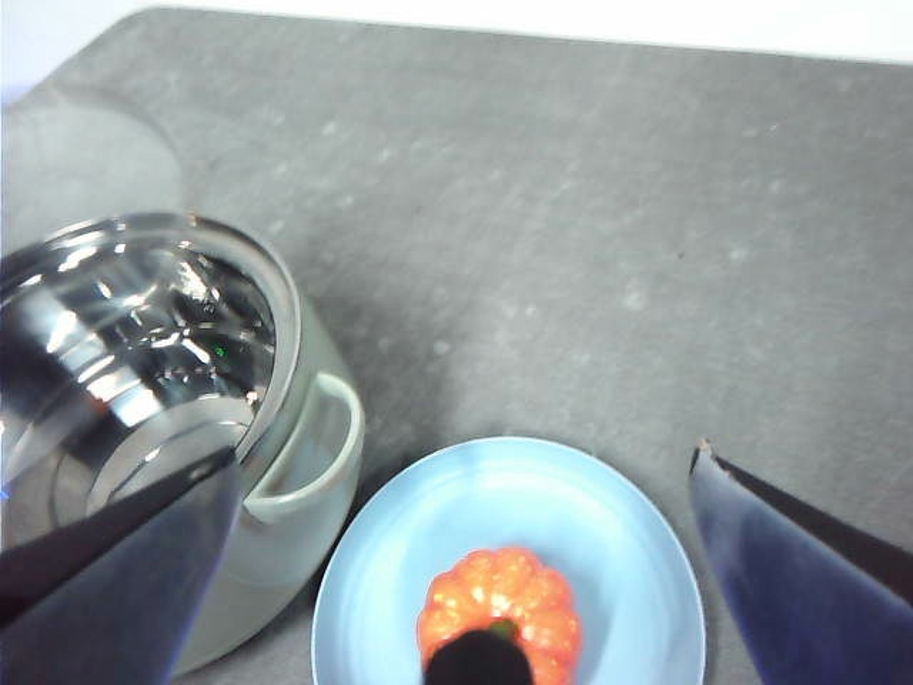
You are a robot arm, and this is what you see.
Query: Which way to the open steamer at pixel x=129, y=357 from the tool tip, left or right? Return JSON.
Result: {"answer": "left"}
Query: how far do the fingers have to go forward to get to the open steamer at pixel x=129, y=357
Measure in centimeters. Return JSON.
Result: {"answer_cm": 28.0}
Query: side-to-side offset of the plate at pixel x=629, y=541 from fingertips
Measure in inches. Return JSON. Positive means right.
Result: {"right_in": 3.6}
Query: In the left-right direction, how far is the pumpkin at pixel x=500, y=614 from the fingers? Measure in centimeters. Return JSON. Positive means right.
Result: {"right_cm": 1.5}
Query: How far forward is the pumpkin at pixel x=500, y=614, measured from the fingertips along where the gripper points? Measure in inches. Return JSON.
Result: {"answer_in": 4.7}
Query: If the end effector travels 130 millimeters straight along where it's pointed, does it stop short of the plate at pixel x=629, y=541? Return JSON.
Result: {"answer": true}
